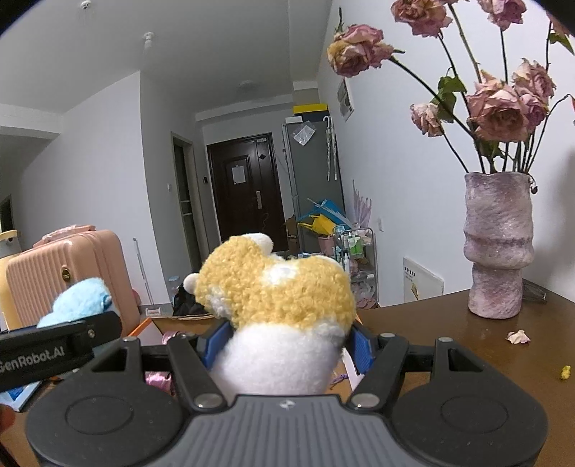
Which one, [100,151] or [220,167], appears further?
[220,167]

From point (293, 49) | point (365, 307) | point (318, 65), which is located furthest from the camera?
point (318, 65)

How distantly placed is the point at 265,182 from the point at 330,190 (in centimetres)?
202.3

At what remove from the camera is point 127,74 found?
2.056 m

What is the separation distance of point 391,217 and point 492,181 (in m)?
1.227

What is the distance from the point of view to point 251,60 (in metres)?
2.589

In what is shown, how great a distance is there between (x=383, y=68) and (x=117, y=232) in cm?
284.5

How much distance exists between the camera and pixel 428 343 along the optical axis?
13.54 inches

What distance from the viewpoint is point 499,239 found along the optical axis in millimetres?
309

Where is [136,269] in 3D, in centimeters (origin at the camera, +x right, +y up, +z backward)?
(-166.0, -10.7, -260.0)

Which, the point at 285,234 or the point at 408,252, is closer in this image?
the point at 408,252

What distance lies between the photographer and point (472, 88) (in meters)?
0.502

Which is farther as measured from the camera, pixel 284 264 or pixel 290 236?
pixel 290 236

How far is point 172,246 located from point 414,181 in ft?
8.878

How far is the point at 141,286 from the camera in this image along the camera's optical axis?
2.649 meters

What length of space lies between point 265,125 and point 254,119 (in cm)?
23.2

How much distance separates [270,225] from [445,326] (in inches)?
177.15

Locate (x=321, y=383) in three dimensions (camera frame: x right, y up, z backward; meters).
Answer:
(0.014, -0.052, -0.104)

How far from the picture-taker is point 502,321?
334 mm

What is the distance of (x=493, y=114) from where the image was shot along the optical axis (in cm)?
17.8

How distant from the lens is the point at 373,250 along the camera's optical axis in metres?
1.921

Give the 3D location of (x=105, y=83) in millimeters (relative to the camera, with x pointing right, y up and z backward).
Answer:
(-2098, 2027, -2019)

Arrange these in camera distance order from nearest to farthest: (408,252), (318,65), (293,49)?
(408,252) → (293,49) → (318,65)
